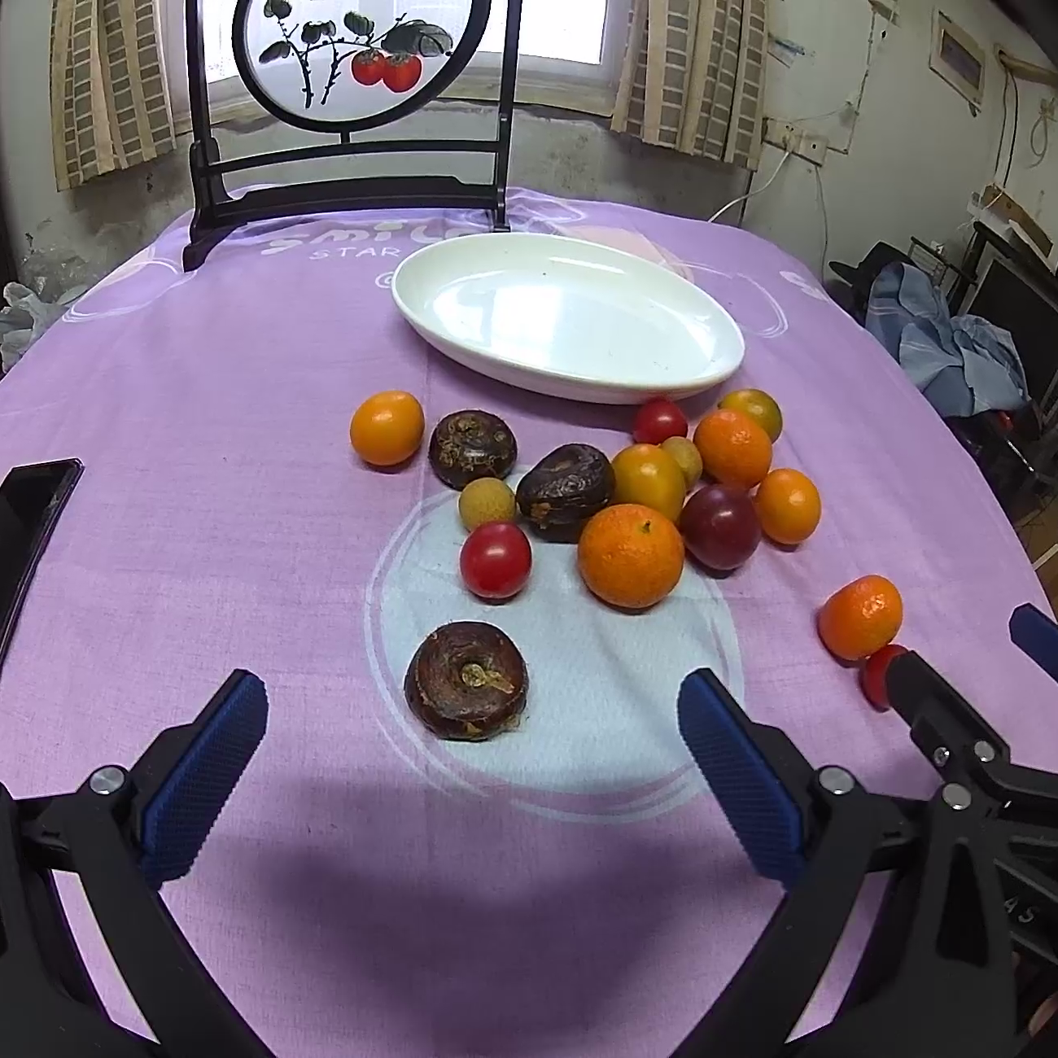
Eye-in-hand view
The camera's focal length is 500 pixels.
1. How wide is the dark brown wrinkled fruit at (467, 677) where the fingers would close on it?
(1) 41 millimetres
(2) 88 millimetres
(1) 41 millimetres
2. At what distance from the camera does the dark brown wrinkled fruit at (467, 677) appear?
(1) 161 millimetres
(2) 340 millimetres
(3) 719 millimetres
(1) 161 millimetres
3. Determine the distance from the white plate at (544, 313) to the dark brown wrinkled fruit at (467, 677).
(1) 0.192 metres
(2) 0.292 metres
(2) 0.292 metres
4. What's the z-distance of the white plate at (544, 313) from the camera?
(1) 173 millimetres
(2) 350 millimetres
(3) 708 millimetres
(2) 350 millimetres
